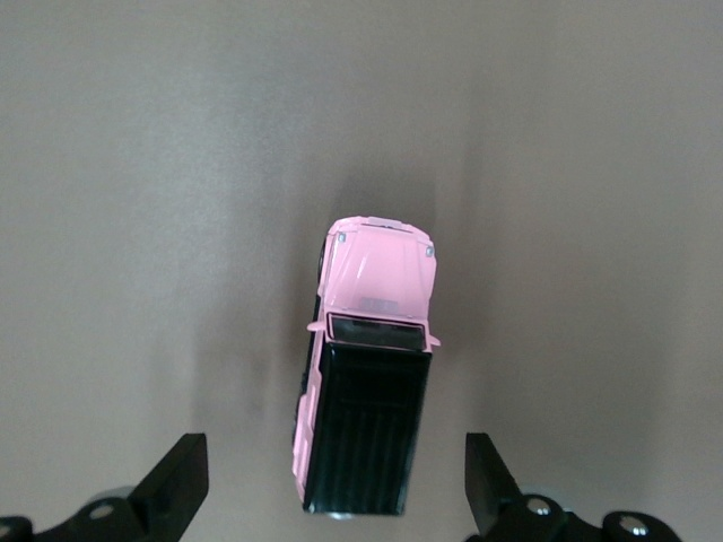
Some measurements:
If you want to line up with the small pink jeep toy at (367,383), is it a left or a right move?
Right

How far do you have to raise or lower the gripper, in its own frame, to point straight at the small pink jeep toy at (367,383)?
2.1 centimeters up

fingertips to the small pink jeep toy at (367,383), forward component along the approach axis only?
0.6 centimeters

